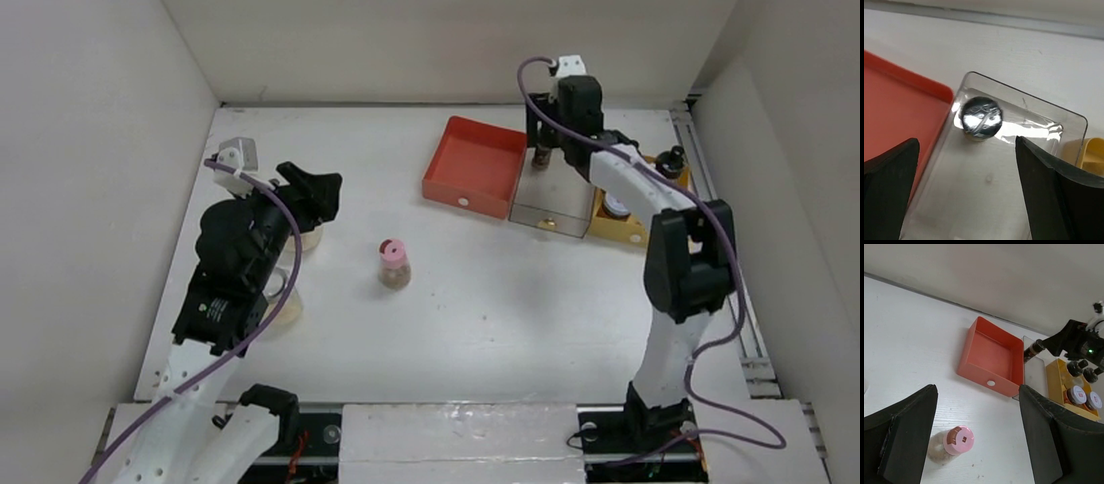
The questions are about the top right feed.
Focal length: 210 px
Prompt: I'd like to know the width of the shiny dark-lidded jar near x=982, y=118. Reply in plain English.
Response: It measures about 3.8 cm.

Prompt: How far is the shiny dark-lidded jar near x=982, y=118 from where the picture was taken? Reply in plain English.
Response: About 18.8 cm from the camera.

